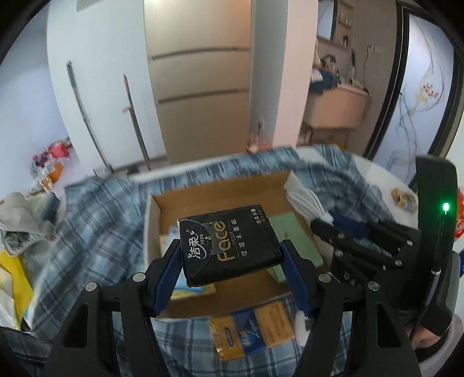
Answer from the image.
Check which of the black tissue pack and the open cardboard box is farther from the camera. -> open cardboard box
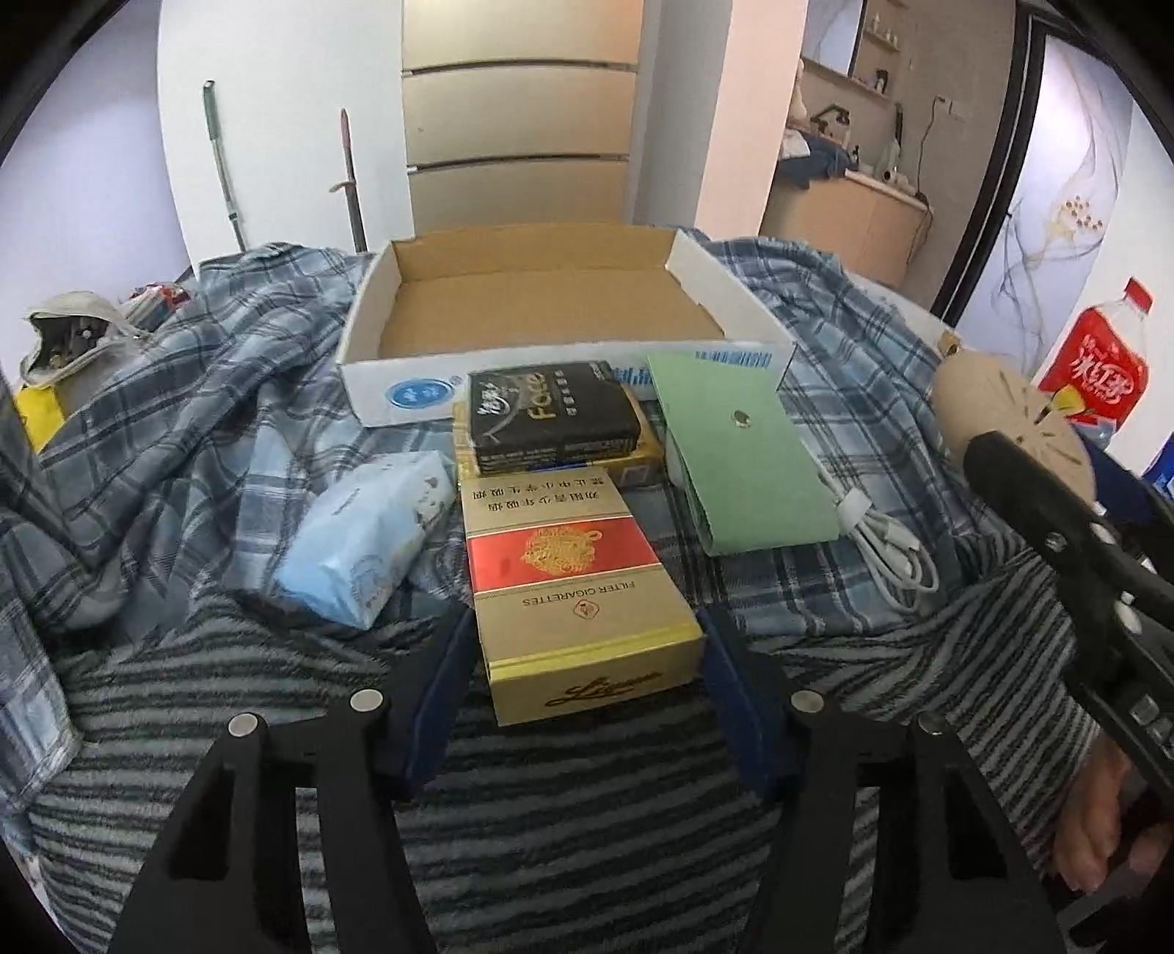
Check which of the gold-and-red cigarette carton and the green pouch is farther from the camera. -> green pouch
